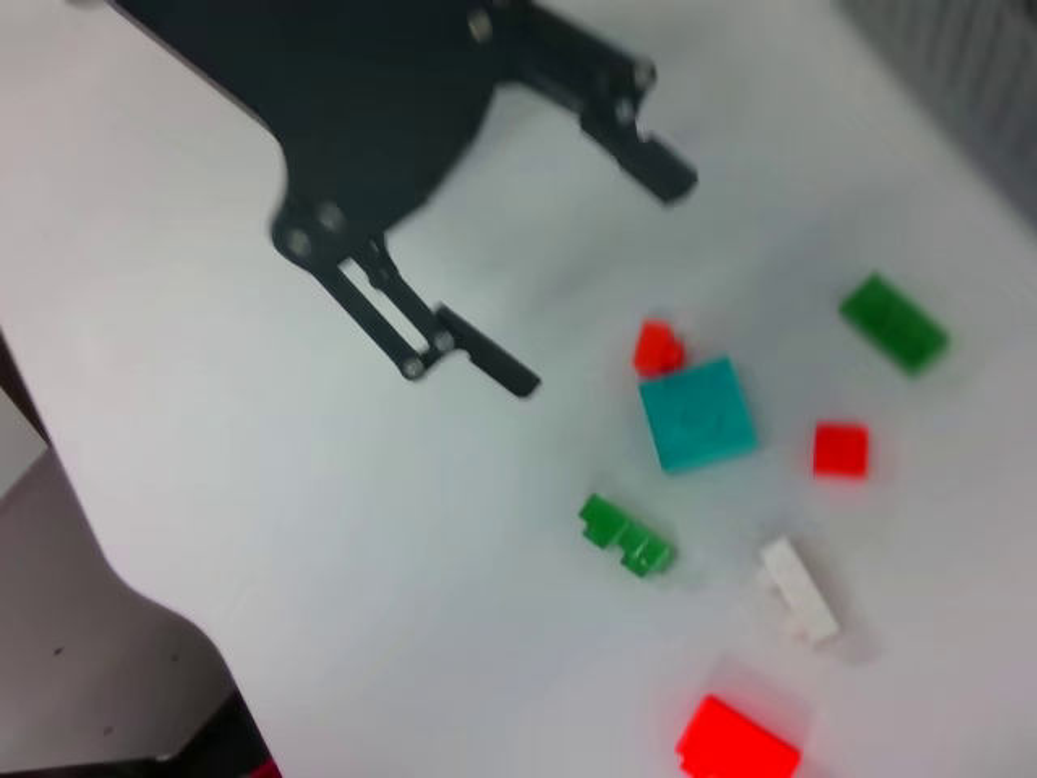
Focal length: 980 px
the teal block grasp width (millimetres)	32
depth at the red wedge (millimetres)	289
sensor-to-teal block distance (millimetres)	319
